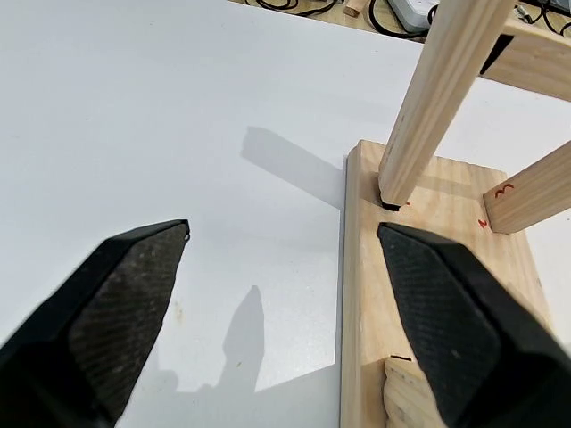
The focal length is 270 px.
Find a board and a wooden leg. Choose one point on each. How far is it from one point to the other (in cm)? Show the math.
Board: pixel (444, 205), depth ≈ 22.7 cm
Wooden leg: pixel (536, 193), depth ≈ 20.4 cm
Offset in the image plane ≈ 5.6 cm
Depth offset = 22.7 − 20.4 = 2.3 cm
Distance = √(offset in the image plane² + depth offset²) = √(5.6² + 2.3²) = 6.1 cm
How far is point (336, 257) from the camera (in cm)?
22.2
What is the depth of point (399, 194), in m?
0.20
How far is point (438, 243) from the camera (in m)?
0.07
